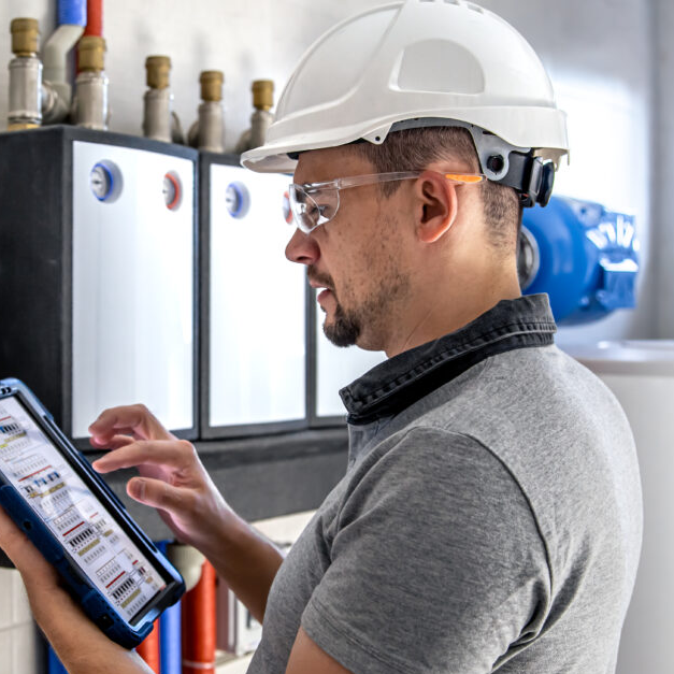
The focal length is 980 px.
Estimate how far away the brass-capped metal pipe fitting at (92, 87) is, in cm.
136.0
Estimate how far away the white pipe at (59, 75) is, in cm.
142.1
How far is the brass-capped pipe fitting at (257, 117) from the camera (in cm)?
163.2
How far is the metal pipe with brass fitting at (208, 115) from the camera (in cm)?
155.3
